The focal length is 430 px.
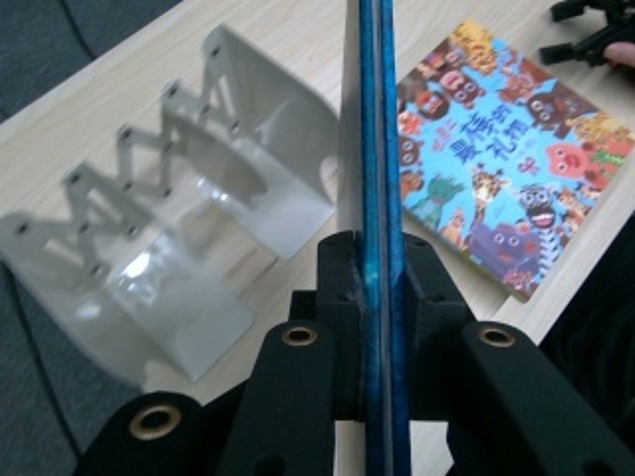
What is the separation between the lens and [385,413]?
3.08 inches

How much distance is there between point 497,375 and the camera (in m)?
0.061

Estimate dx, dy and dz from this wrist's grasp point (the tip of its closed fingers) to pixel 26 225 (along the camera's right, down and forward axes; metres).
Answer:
(-0.218, -0.017, 0.195)

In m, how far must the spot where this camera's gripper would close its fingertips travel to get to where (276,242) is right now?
0.358

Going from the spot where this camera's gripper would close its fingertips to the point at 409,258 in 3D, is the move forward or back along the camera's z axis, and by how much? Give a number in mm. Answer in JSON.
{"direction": "back", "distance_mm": 22}

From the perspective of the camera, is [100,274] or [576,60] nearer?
[100,274]

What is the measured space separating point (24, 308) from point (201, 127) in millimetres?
975

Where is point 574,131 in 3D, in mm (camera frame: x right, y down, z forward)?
(300, -124, 489)

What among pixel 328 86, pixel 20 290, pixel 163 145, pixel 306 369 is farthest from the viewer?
pixel 20 290

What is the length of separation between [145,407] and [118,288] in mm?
424

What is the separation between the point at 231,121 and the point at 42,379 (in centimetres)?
88.7

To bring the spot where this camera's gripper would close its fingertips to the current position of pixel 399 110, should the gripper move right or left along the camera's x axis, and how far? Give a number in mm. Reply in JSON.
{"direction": "right", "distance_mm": 81}

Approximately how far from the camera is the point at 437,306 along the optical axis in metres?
0.076

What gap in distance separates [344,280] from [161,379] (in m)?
0.388

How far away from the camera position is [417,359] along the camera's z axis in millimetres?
78

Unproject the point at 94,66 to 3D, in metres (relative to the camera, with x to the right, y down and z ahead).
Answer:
(-0.272, -0.210, 0.534)

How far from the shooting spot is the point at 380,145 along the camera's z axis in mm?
95

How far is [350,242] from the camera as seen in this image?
0.363 feet

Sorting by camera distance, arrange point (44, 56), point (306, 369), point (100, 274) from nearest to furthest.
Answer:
point (306, 369)
point (100, 274)
point (44, 56)

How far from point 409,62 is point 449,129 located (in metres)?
0.130

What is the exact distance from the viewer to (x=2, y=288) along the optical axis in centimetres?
106.5

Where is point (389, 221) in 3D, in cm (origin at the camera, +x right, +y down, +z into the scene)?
(1.5, -0.4, 9.0)

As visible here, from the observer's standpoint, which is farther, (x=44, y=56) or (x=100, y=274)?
(x=44, y=56)

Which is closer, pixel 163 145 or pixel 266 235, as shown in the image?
pixel 163 145

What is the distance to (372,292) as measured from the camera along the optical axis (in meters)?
0.086

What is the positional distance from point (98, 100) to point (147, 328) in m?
0.283

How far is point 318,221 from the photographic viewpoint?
1.560 ft
